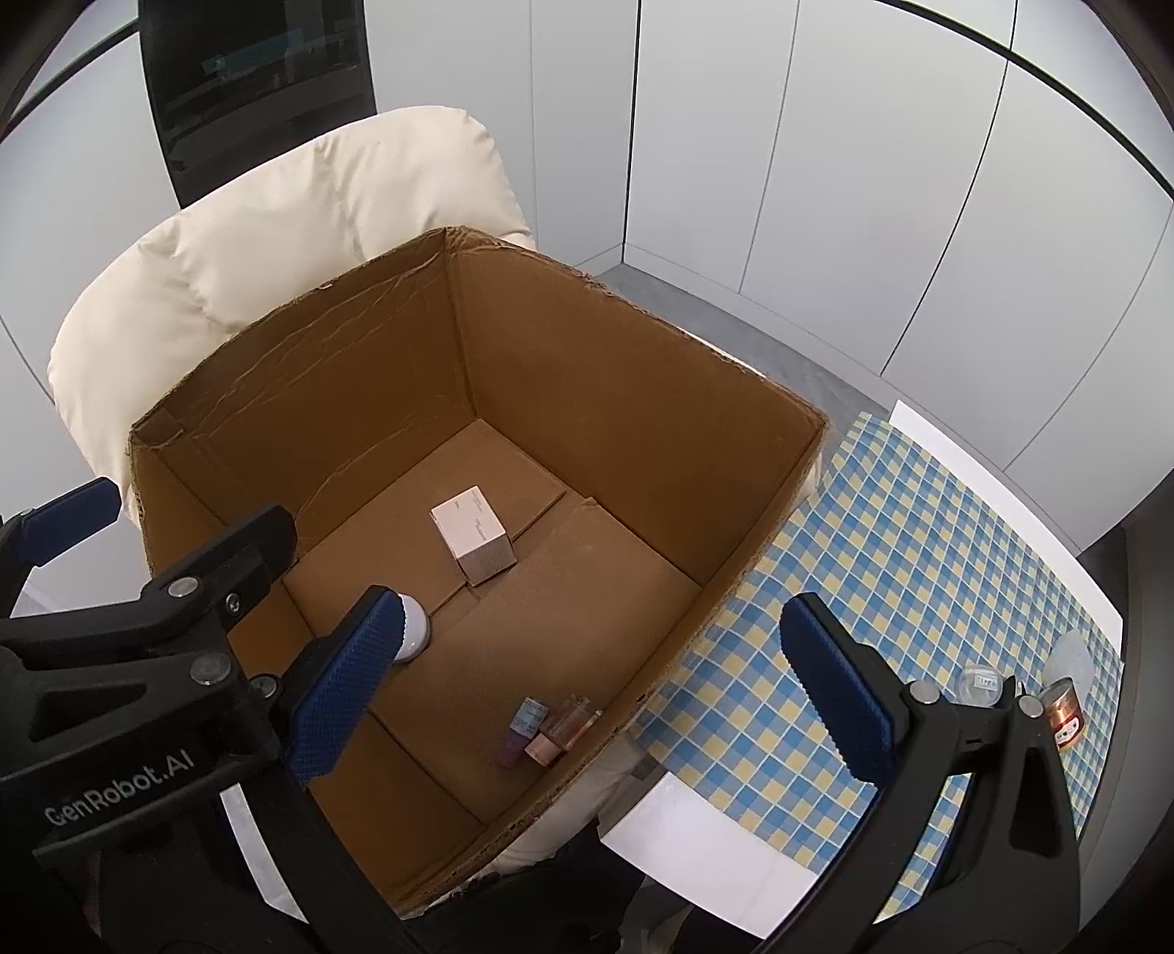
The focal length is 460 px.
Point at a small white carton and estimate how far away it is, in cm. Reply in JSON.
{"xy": [474, 534], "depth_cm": 31.9}
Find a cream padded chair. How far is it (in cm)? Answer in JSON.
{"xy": [257, 243], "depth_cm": 28.3}
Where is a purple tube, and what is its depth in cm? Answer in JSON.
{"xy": [519, 731], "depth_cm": 27.3}
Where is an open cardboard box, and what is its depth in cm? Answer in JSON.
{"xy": [624, 382], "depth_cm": 27.1}
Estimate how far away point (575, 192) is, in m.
1.045
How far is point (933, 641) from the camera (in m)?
0.285
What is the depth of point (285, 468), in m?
0.301
